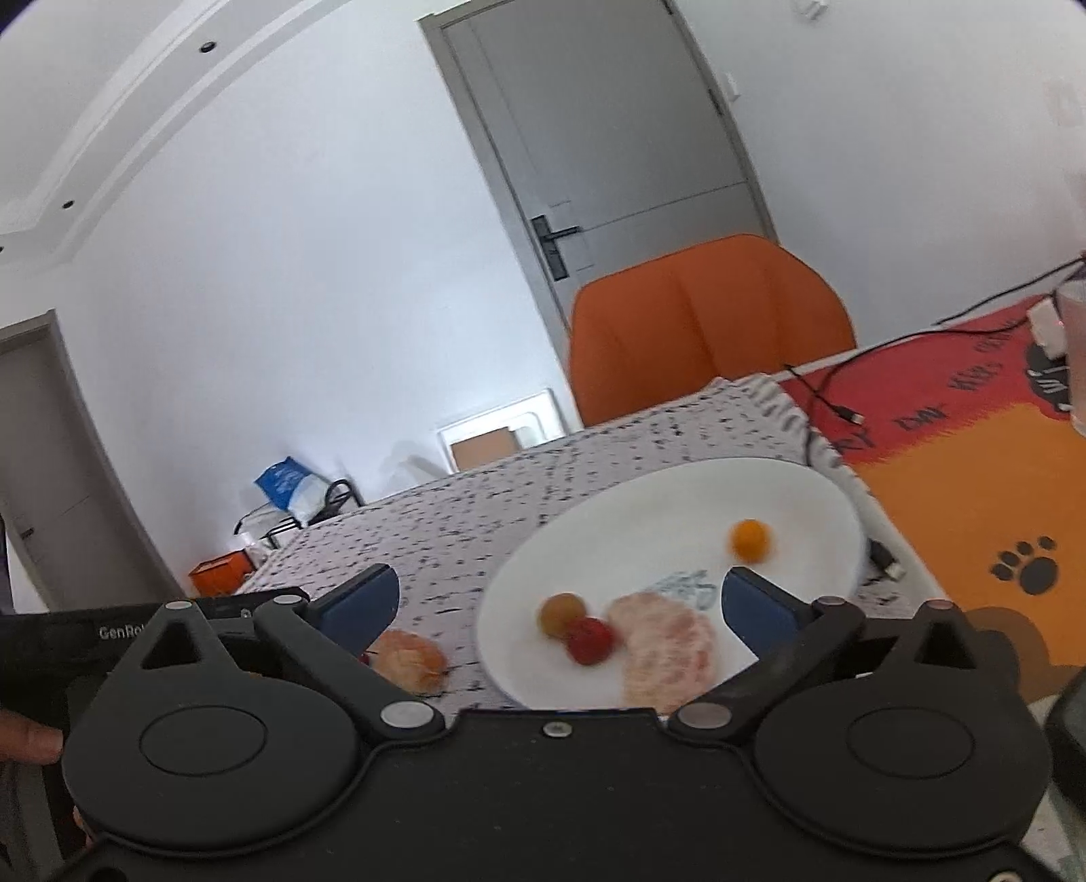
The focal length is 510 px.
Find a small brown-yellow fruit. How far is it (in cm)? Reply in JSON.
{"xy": [560, 610], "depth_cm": 25.9}
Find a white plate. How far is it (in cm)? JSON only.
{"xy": [650, 531], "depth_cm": 31.8}
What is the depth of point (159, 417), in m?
1.993
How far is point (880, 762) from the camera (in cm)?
4.1
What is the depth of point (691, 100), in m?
1.407
